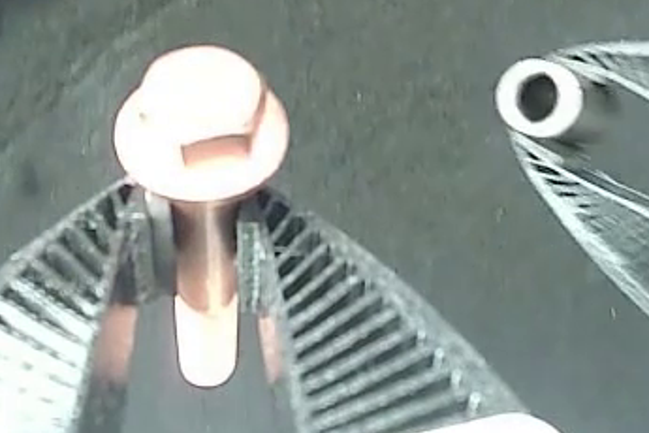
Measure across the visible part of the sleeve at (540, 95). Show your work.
Physical size ≈ 1.7 cm
Edges: (525, 132), (554, 65)
Size in pixels = √((554 - 525)² + (132 - 65)²) = 73 px
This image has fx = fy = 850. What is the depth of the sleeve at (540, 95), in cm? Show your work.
Distance from the camera = focal length × physical size / size in pixels = 850 × 1.7 / 73 = 19.8 cm
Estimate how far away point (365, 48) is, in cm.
27.9
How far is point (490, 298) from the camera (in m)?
0.285
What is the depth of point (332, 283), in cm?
10.5
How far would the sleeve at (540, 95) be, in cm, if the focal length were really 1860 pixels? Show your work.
Distance from the camera = focal length × physical size / size in pixels = 1860 × 1.7 / 73 = 43.3 cm
